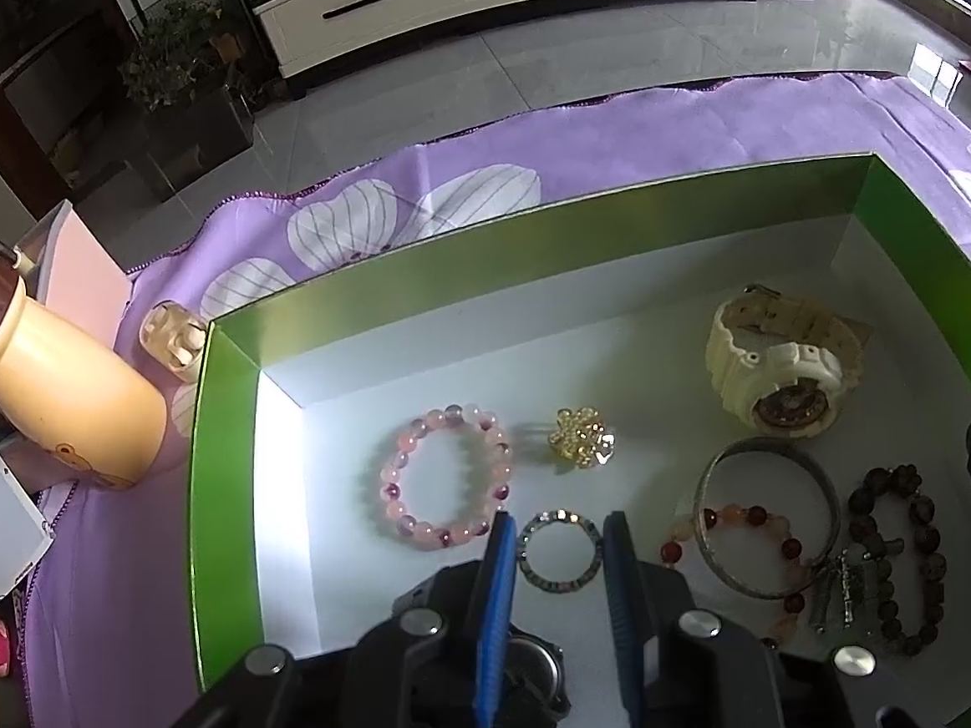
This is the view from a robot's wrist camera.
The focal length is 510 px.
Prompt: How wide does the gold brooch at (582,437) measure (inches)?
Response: 0.9in

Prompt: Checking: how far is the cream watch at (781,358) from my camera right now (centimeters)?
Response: 16.3cm

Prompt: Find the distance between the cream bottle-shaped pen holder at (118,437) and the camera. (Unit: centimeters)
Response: 19.6cm

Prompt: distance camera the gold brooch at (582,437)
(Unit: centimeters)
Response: 19.2cm

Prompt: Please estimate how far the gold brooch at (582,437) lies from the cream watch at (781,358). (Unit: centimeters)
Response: 7.8cm

